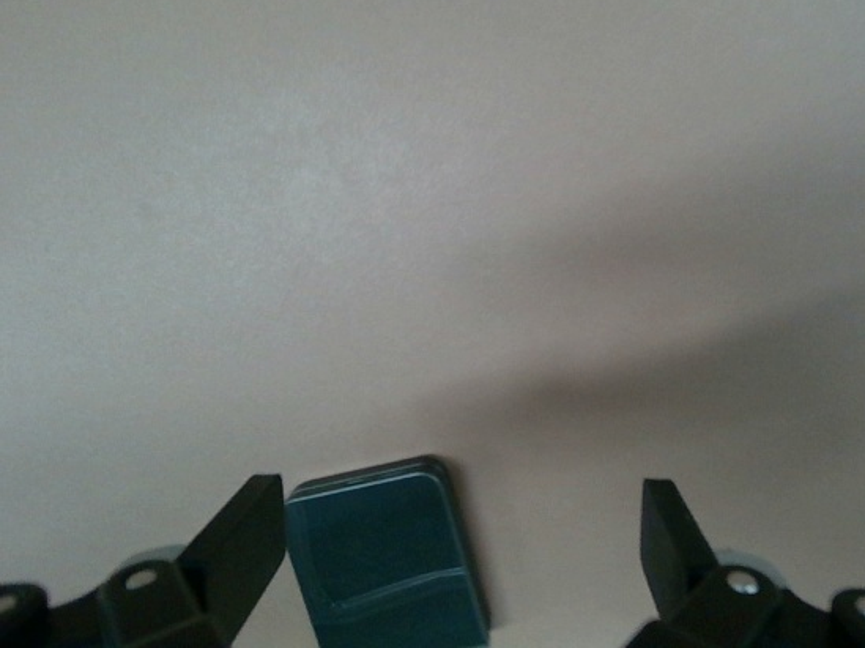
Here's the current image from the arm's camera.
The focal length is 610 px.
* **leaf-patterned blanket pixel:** Leaf-patterned blanket not found.
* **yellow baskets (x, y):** Not in view.
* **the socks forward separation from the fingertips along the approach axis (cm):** Can't see any socks.
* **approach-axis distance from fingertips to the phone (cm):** 8.0
